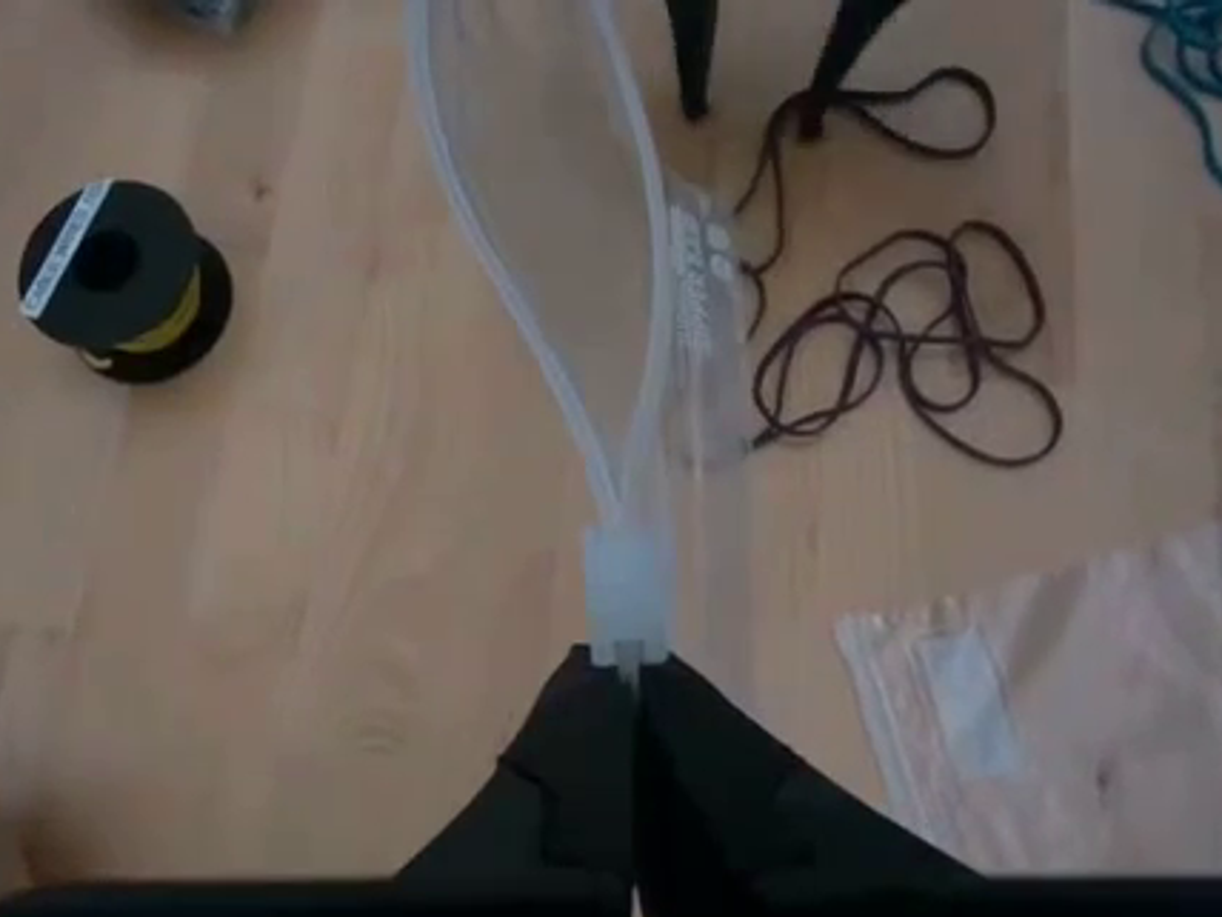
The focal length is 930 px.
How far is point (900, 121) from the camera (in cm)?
34.8
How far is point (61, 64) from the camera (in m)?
0.399
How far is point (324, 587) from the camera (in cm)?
32.5
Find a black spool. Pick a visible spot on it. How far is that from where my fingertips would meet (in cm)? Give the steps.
Where the fingertips would meet: pixel (631, 684), depth ≈ 11.0 cm
Black spool: pixel (129, 295), depth ≈ 32.6 cm
Forward = object depth − fingertip depth = 32.6 − 11.0 = 21.6 cm
Right of the fingertips ≈ -15.7 cm
Down from the fingertips ≈ -9.9 cm
Straight-line distance = √(forward² + right² + down²) = √(21.6² + (-15.7)² + (-9.9)²) = 28.5 cm
